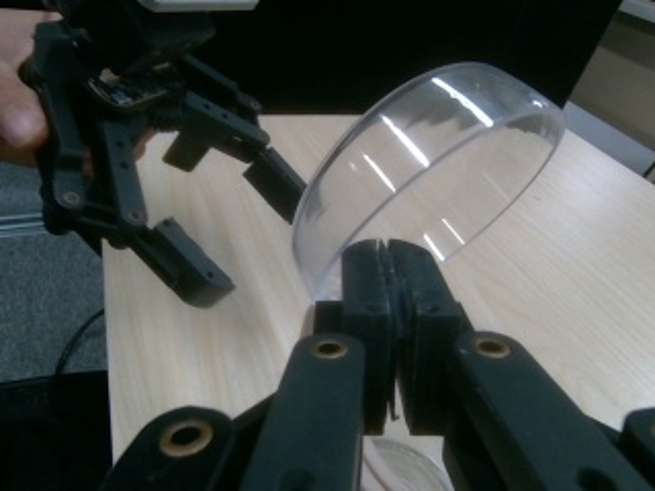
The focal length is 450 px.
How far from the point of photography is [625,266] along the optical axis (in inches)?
14.94

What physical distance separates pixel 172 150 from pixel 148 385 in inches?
5.03

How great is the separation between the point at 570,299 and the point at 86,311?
3.712ft

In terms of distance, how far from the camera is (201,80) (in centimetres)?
23.9

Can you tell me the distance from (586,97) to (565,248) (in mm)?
1585

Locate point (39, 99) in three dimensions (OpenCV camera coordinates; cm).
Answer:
(-11.2, -5.7, 17.6)

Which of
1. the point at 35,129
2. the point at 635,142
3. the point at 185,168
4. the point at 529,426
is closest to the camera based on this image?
the point at 529,426

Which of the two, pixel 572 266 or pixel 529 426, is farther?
pixel 572 266

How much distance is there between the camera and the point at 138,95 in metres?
0.198

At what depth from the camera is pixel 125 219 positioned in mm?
173

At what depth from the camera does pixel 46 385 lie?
411 millimetres

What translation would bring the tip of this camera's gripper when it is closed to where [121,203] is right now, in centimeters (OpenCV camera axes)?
(-9.3, -2.3, 6.4)

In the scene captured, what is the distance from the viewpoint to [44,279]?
47.20 inches

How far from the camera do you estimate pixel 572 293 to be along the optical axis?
33.8cm

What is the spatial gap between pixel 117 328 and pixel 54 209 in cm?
10.8

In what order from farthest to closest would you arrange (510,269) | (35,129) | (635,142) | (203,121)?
1. (635,142)
2. (510,269)
3. (203,121)
4. (35,129)

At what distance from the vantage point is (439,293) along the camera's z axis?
81mm

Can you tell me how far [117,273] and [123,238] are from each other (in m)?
0.121

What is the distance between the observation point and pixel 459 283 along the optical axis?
32.7 centimetres

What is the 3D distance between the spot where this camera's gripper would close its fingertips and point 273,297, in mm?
184

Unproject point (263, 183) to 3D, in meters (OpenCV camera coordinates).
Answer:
(-0.036, -0.035, 0.252)

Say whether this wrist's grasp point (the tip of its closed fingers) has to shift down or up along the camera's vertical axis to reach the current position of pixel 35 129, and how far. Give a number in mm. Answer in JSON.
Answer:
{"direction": "up", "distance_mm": 50}

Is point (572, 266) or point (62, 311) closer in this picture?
point (572, 266)

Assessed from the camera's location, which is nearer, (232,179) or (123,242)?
(123,242)

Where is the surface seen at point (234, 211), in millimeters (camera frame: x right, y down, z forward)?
(-73, -26, 351)

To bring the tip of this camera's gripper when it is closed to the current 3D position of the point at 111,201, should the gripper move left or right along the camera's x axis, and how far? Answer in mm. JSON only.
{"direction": "left", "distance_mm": 98}

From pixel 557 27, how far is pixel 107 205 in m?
1.235
